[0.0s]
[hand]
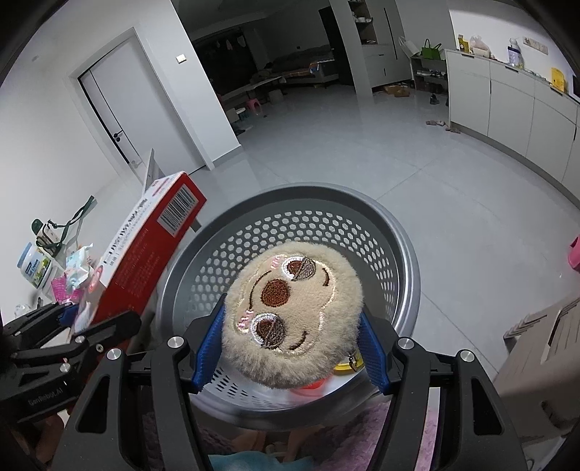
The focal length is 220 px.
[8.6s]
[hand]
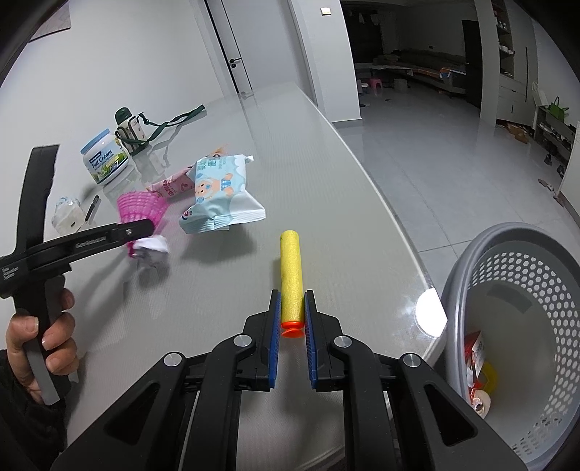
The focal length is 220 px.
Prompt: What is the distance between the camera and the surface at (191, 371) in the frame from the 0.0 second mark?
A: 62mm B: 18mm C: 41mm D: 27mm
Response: A

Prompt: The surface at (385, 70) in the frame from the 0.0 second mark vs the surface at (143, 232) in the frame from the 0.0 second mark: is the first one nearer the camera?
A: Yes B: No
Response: B

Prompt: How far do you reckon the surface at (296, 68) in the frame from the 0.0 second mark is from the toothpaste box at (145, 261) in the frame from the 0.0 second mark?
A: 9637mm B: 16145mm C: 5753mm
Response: C

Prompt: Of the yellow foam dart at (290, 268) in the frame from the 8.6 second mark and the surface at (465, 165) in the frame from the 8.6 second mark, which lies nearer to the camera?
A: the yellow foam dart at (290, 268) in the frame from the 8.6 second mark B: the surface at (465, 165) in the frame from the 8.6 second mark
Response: A

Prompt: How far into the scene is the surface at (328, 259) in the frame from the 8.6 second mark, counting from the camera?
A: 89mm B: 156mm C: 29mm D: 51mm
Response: B

